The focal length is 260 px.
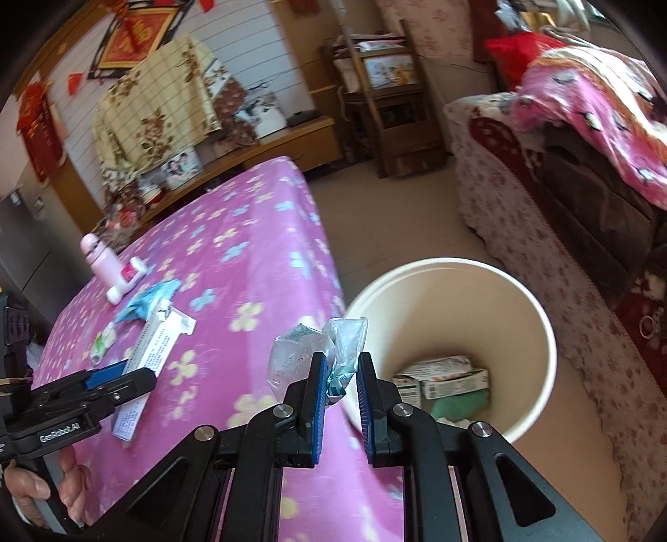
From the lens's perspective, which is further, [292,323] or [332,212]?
[332,212]

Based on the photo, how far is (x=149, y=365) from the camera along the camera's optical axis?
15.4 cm

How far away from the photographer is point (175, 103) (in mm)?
975

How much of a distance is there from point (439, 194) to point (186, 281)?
1123 millimetres

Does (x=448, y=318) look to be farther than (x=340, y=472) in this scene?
Yes

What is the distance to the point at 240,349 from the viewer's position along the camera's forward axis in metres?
0.23

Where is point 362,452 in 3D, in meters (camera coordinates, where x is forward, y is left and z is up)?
(0.163, -0.019, -0.114)

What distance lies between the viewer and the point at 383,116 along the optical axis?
3.727 feet

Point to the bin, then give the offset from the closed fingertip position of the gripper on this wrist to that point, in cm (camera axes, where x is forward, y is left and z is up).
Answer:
(538, 317), offset (10.7, -24.0, 1.1)

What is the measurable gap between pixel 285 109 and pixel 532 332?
1.74m

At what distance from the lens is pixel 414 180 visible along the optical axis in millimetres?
1229

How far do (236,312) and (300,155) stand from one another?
4.282 ft

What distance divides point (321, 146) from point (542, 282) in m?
1.28

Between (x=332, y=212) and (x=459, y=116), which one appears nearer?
(x=459, y=116)

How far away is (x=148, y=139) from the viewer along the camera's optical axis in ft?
3.50

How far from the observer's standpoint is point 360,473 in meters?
0.15

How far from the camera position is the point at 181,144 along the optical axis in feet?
3.90

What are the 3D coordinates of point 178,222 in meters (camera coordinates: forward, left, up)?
(0.613, 0.452, 0.213)
